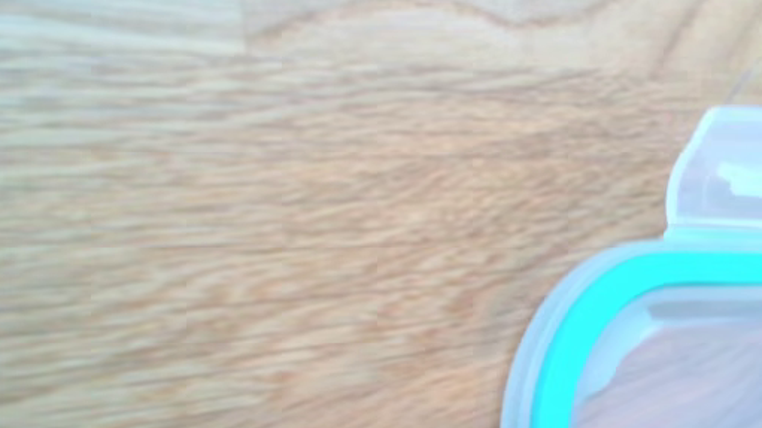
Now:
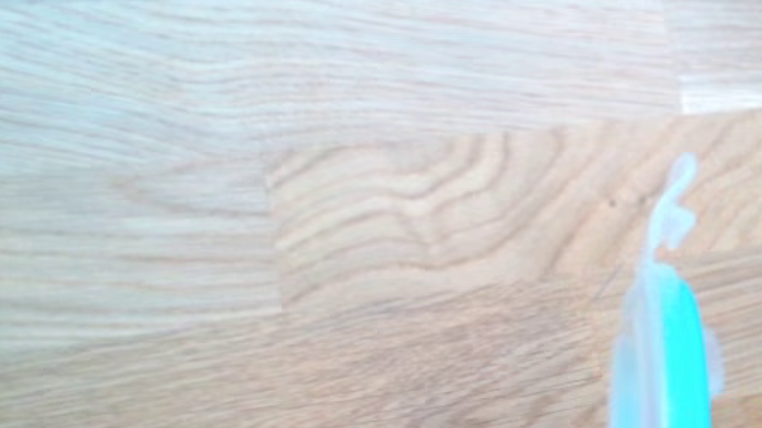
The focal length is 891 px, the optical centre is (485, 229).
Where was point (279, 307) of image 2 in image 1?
[239, 43]
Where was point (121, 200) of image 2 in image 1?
out of view
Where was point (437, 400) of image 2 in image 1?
[502, 259]
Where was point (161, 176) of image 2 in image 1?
out of view
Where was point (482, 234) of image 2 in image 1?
out of view
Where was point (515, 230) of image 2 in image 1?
out of view
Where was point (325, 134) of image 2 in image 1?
out of view
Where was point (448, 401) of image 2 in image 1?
[517, 263]
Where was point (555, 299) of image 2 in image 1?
[667, 111]
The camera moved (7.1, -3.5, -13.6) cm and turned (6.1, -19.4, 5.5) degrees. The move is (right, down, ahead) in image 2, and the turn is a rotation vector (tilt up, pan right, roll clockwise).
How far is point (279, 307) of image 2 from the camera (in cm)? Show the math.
Same point in image 1: (239, 43)
Lens distortion: small
Corrected for the turn = (239, 43) rotated by (-6.1, 19.4, -5.5) degrees = (537, 155)
Shift in x = 537 - 279 = 258 px
Pixels from centre = 537 - 485 = 52 px
Depth = (focal length · move right - pixels from centre · move ahead) / shift = (891 · 7.1 - 52 · (-13.6)) / 258 = (6326.1 - (-707.2)) / 258 = 7033.3 / 258 = 27.3 cm
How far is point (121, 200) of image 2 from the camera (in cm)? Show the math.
Same point in image 1: out of view, so can't triangulate
Estimated depth ≈ 26.6 cm
